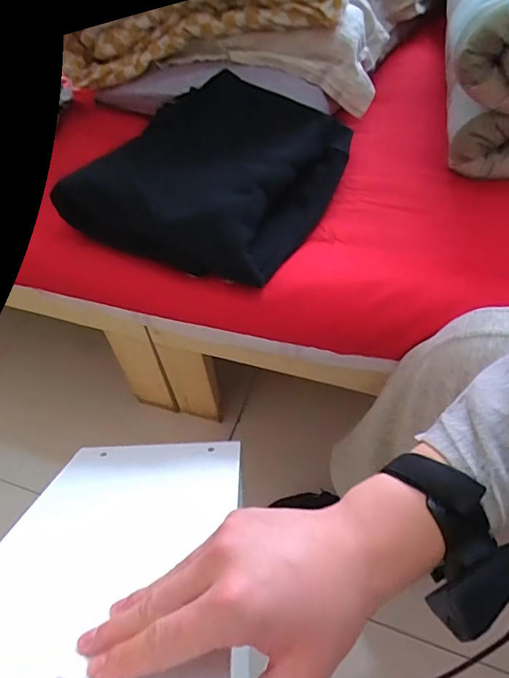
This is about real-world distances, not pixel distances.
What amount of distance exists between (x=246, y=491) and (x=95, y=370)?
1.510ft

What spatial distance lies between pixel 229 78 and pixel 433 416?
1.927 ft

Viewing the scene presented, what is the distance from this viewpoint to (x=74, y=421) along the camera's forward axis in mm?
1142

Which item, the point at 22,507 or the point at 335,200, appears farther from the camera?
the point at 22,507

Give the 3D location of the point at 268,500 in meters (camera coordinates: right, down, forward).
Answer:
(0.031, 0.353, 1.029)

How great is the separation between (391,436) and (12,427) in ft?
2.88

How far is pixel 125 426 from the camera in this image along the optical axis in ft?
3.90

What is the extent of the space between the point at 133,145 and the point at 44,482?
0.80 meters

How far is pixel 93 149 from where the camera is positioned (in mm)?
808

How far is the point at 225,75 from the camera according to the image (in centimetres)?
73.6

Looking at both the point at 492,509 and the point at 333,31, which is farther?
the point at 333,31

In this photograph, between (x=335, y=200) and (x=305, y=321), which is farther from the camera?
(x=335, y=200)

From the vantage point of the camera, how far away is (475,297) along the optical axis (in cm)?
50.4

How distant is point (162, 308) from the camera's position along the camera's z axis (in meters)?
0.61

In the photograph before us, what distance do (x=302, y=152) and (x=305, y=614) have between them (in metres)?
0.57

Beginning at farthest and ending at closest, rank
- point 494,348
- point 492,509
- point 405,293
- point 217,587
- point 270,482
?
point 270,482, point 405,293, point 494,348, point 492,509, point 217,587

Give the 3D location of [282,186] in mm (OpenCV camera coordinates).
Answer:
(37, -200, 619)

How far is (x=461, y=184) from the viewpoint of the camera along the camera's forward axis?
68.3 centimetres

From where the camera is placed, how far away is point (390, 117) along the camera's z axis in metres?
0.78

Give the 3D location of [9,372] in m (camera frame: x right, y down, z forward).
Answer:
(-0.555, 0.075, 1.066)

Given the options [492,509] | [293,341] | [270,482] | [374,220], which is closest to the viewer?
[492,509]

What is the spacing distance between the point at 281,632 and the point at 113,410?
1.00 m

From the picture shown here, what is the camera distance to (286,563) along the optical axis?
0.839 ft
